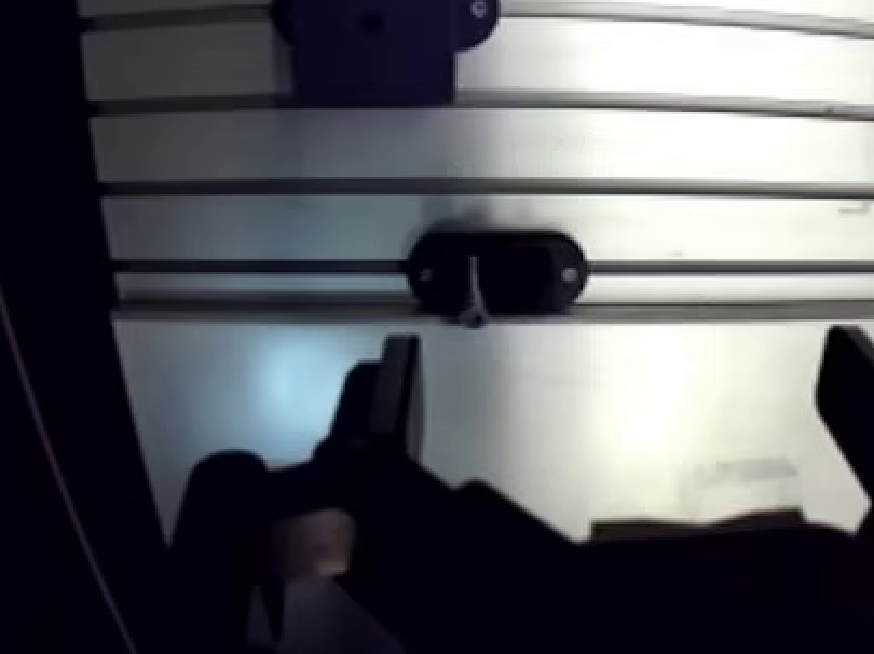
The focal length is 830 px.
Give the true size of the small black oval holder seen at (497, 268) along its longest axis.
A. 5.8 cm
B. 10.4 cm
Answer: B
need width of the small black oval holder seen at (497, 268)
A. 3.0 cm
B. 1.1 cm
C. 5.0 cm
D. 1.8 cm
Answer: C
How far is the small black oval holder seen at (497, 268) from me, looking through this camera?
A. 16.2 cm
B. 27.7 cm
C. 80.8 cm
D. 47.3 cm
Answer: D
